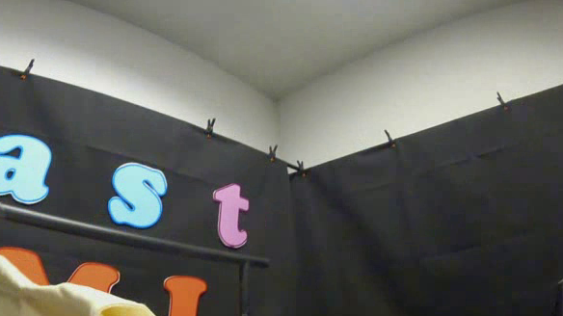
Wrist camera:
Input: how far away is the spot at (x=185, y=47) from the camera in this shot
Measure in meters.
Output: 2.493 m
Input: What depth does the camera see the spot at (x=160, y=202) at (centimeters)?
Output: 97.9 cm
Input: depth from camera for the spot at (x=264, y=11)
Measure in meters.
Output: 2.259 m
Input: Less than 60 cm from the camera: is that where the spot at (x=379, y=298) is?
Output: no
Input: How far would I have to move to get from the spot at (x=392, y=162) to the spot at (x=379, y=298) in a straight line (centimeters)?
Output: 69.2 cm
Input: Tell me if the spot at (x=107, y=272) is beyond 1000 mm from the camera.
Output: no
